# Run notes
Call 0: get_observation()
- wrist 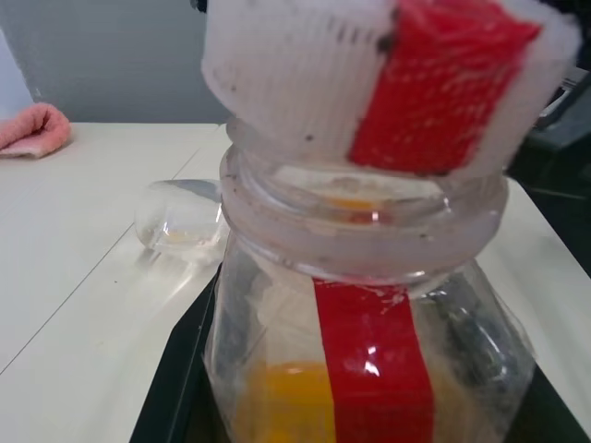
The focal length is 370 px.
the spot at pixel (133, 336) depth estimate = 247 mm.
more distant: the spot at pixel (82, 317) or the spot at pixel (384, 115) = The spot at pixel (82, 317).
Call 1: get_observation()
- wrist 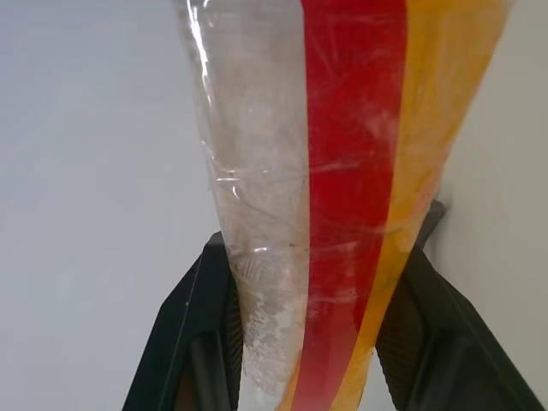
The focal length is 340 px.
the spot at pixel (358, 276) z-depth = 63 mm.
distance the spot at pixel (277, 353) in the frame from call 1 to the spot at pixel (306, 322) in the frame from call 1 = 13 mm.
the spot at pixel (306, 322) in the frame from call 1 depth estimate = 70 mm.
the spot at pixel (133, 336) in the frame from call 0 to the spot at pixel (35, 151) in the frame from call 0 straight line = 430 mm.
